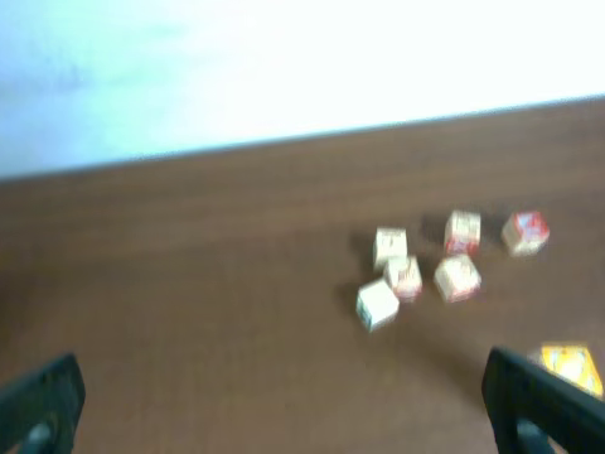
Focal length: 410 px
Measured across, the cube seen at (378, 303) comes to 38 millimetres.
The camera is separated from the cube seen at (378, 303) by 388 millimetres.
